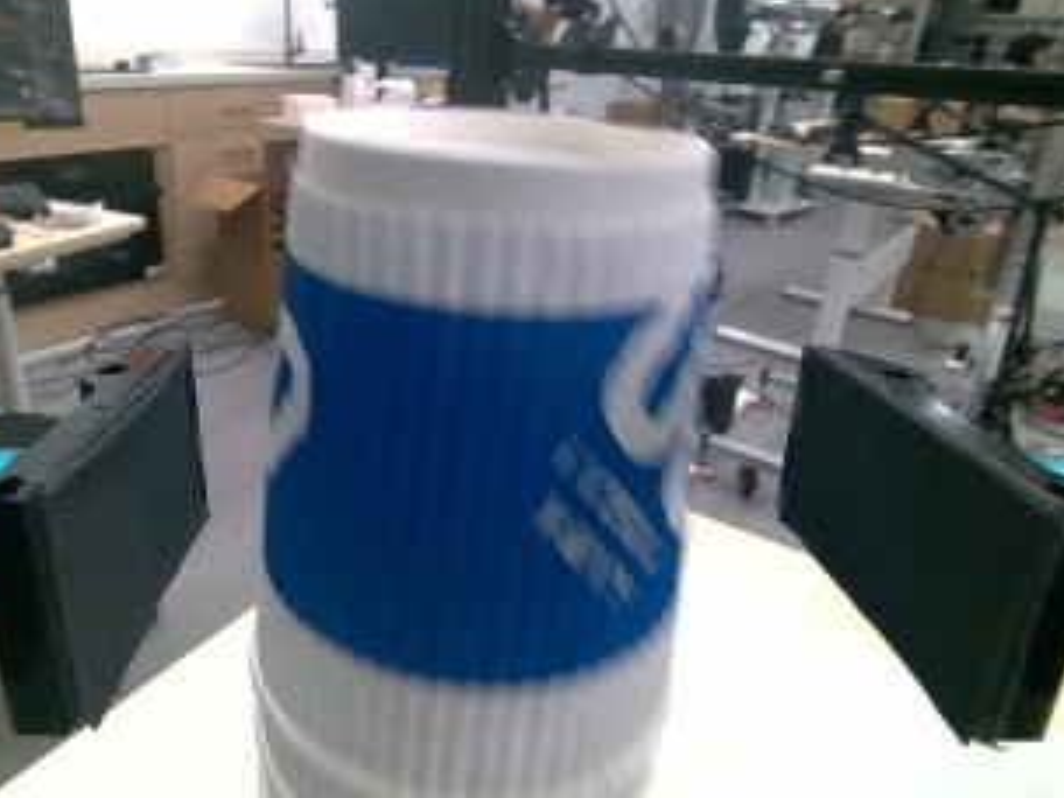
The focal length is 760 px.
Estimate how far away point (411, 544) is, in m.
0.094
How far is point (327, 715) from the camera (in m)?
0.107
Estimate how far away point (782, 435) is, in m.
2.062
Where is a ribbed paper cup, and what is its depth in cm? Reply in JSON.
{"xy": [491, 323], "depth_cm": 8.4}
